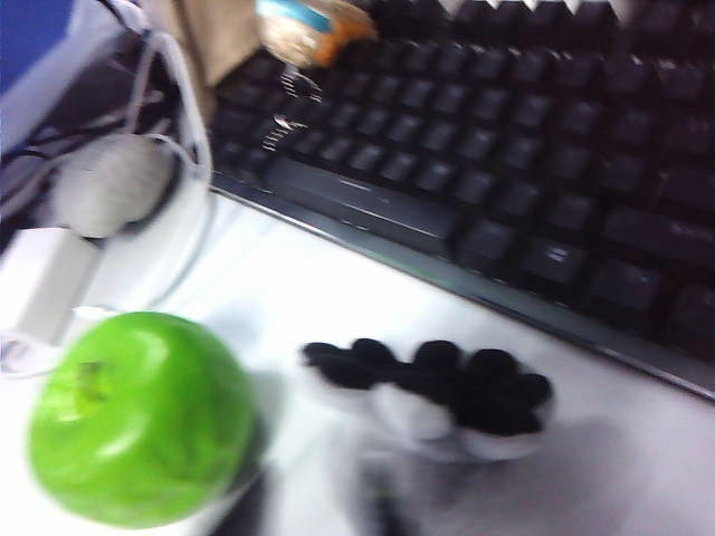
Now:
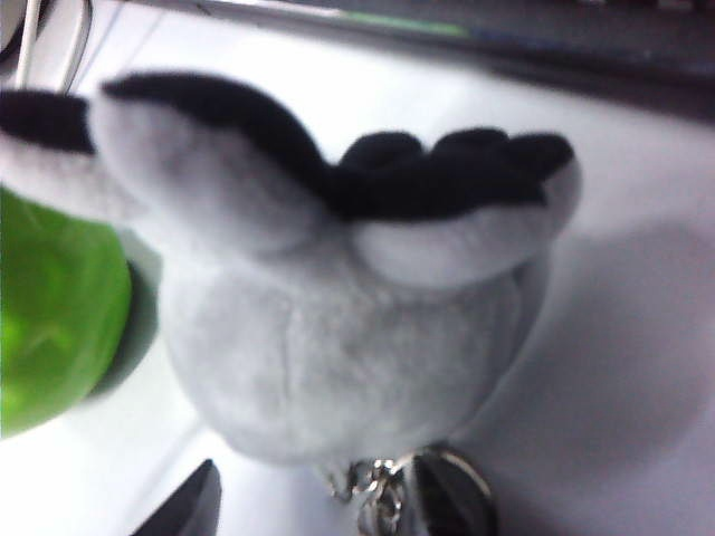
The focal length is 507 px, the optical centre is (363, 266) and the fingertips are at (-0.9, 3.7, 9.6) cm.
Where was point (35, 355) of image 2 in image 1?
[214, 468]
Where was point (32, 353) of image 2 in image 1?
[214, 467]
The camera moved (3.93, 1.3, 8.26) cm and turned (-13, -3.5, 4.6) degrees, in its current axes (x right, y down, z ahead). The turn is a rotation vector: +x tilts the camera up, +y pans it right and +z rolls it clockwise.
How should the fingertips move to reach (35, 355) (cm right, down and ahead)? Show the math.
In image 1: (214, 468)
Lens distortion: small
Without the rotation = (214, 468) rotated by (13, 3.5, -4.6) degrees = (266, 351)
Parallax in x = 266 - 35 = 231 px
Pixels from centre = 266 - 363 = -97 px
Depth = (focal length * move right - pixels from centre * move ahead) / parallax = (507 * 3.93 - (-97) * 8.26) / 231 = (1992.51 - (-801.22)) / 231 = 2793.73 / 231 = 12.1 cm
Right of the camera = (x - centre x) * depth / focal length = (35 - 363) * 12.1 / 507 = -7.8 cm
Down from the camera = (y - centre y) * depth / focal length = (355 - 266) * 12.1 / 507 = 2.1 cm
From the fingertips = (right, down, depth) - fingertips = (-7.8, 2.1, 12.1) - (-0.9, 3.7, 9.6) = (-6.9, -1.6, 2.5) cm
Would the fingertips close on that exact spot? no
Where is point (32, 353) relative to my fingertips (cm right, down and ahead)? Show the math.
In image 1: (214, 467)
Lens distortion: small
Without the rotation = (214, 467) rotated by (13, 3.5, -4.6) degrees = (266, 350)
Parallax in x = 266 - 32 = 234 px
Pixels from centre = 266 - 363 = -97 px
Depth = (focal length * move right - pixels from centre * move ahead) / parallax = (507 * 3.93 - (-97) * 8.26) / 234 = (1992.51 - (-801.22)) / 234 = 2793.73 / 234 = 11.9 cm
Right of the camera = (x - centre x) * depth / focal length = (32 - 363) * 11.9 / 507 = -7.8 cm
Down from the camera = (y - centre y) * depth / focal length = (353 - 266) * 11.9 / 507 = 2.0 cm
From the fingertips = (right, down, depth) - fingertips = (-7.8, 2.0, 11.9) - (-0.9, 3.7, 9.6) = (-6.9, -1.7, 2.3) cm
Would the fingertips close on that exact spot? no
